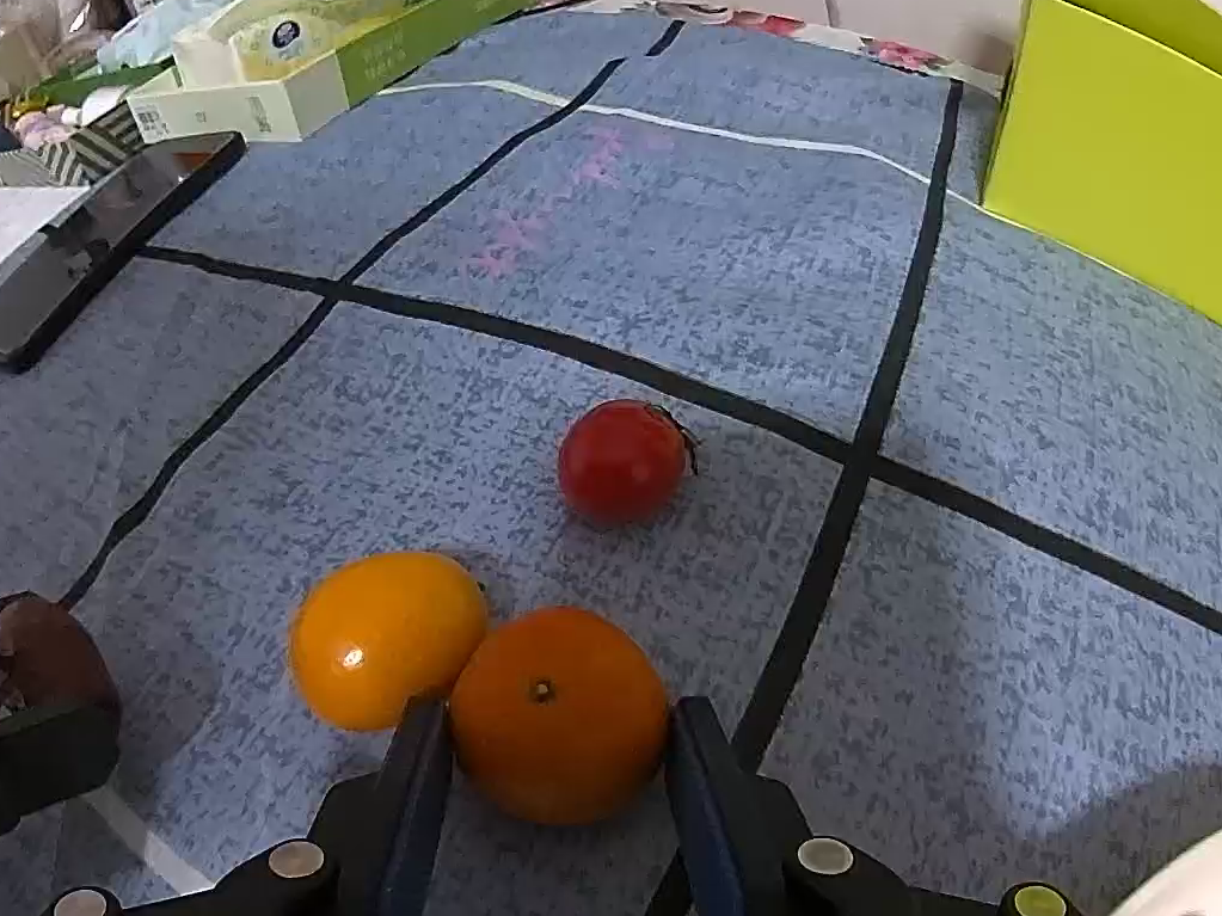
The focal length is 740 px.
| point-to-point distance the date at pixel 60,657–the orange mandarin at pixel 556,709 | 4 inches |
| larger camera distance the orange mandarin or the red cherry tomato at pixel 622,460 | The red cherry tomato |
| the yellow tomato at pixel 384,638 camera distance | 5 inches |
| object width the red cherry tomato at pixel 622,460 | 1 inch |
